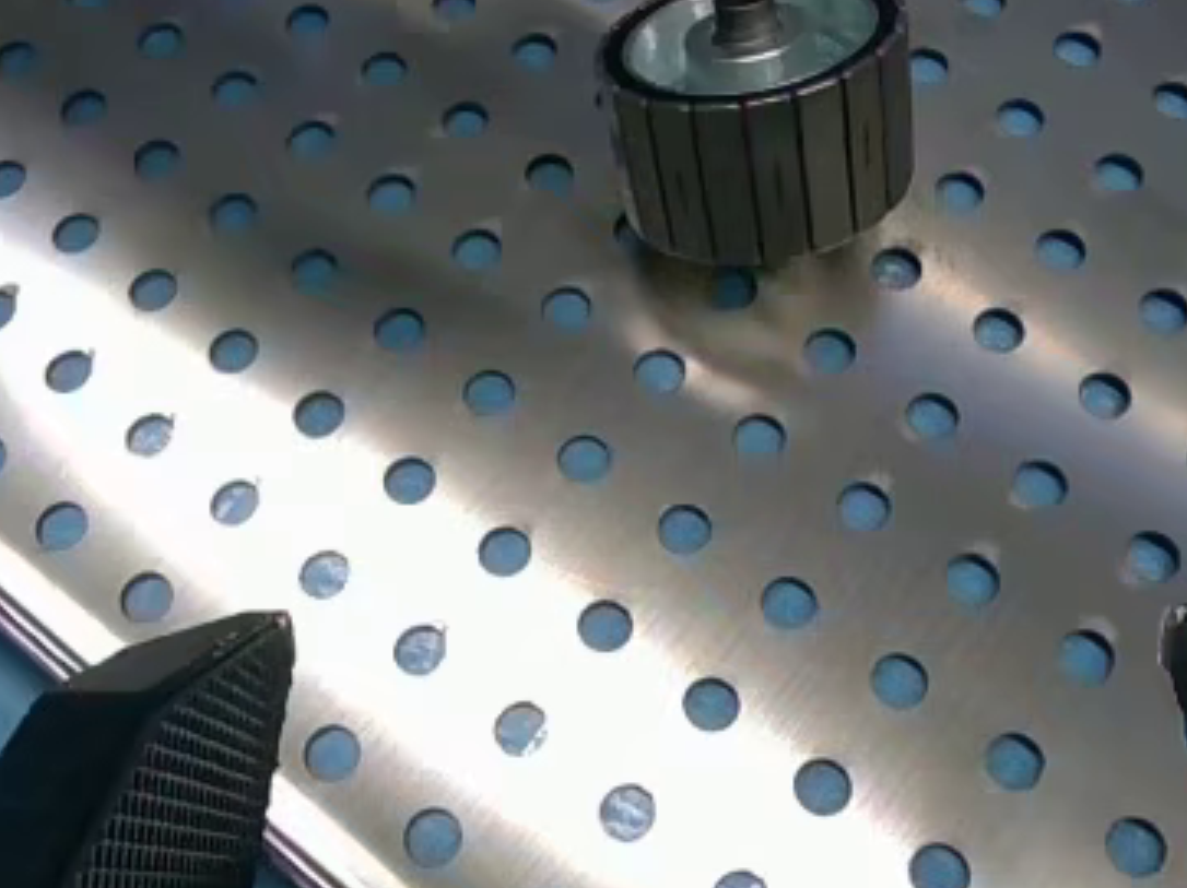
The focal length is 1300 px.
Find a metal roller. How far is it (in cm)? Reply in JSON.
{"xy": [755, 86], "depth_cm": 17.2}
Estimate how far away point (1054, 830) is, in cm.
15.9
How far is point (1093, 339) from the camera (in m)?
0.188
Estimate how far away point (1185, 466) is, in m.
0.179
